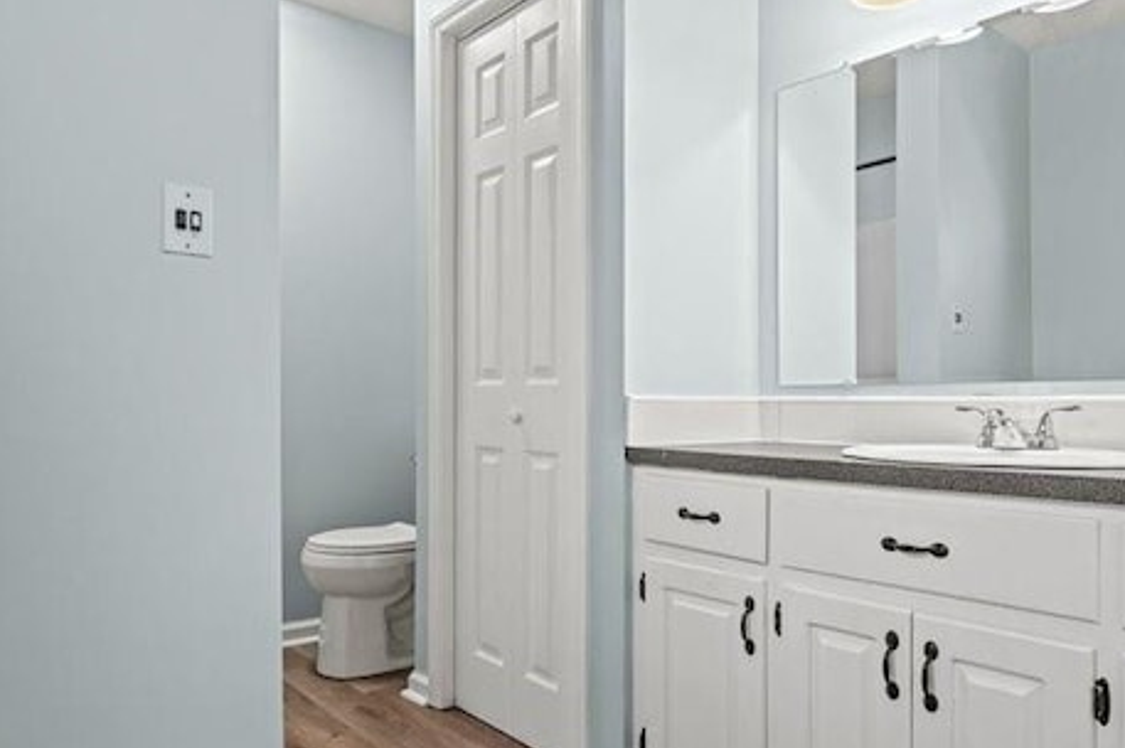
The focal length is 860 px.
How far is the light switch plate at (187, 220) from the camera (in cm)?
151.2
